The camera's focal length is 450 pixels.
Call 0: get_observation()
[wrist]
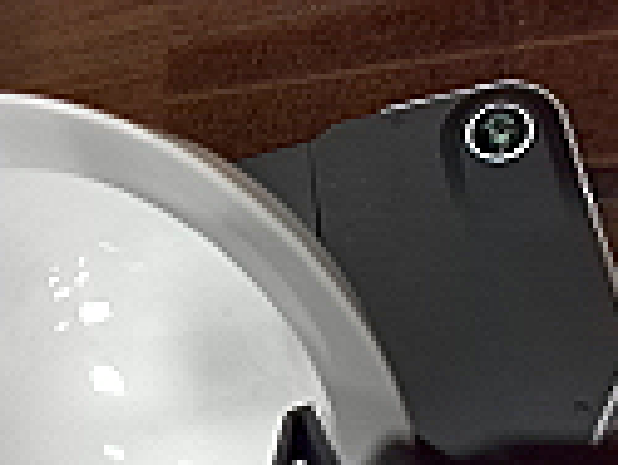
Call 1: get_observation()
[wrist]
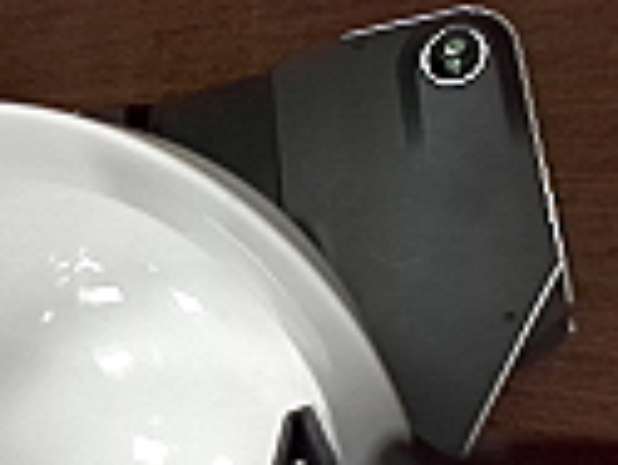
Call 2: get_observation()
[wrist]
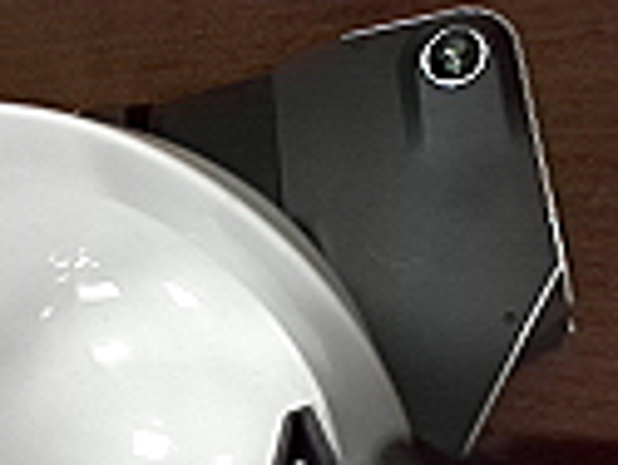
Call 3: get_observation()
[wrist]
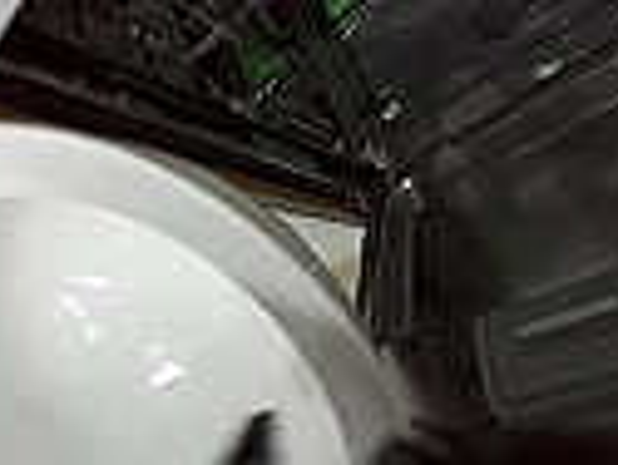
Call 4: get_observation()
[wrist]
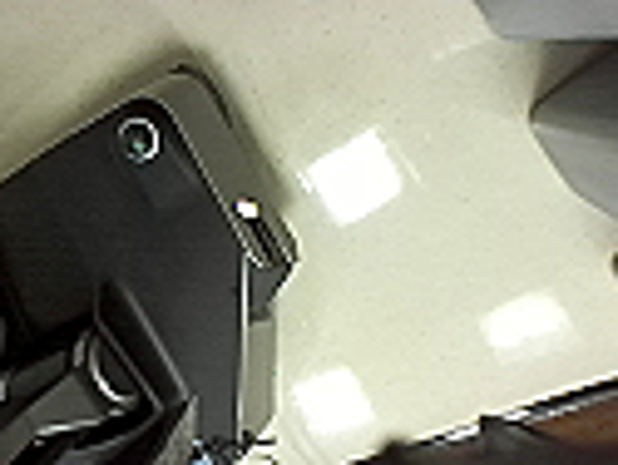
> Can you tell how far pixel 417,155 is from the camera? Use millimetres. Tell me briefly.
810 mm, roughly.
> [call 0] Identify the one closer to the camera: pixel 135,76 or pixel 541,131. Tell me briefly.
Pixel 541,131.
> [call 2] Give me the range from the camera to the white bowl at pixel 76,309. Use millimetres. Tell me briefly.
Its depth is about 147 mm.
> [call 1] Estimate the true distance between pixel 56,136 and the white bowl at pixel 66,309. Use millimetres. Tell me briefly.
They're about 64 mm apart.
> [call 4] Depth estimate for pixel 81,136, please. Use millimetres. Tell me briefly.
The depth is 555 mm.
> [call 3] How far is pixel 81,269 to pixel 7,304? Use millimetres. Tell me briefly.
Roughly 28 mm in a straight line.
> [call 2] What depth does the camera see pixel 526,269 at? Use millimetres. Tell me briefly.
371 mm.
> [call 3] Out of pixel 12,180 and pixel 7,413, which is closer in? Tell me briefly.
Pixel 12,180 is nearer.
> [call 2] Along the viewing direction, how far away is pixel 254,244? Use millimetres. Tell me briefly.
The depth is 118 mm.
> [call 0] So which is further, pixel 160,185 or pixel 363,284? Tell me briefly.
Probably pixel 363,284.
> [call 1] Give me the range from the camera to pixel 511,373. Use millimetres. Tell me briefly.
Around 403 mm.
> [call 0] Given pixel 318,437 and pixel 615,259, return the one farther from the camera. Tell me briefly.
I'd go with pixel 615,259.
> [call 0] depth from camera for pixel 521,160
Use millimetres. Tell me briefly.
Looks like 399 mm.
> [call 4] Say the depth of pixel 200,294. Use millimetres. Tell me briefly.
The depth is 588 mm.
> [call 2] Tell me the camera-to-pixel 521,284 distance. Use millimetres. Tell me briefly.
The camera is 370 mm from pixel 521,284.
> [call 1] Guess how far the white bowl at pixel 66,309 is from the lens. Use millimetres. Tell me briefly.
Approximately 150 mm.
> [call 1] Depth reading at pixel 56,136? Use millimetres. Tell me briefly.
Close to 119 mm.
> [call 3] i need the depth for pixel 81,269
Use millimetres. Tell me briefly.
Its depth is about 134 mm.
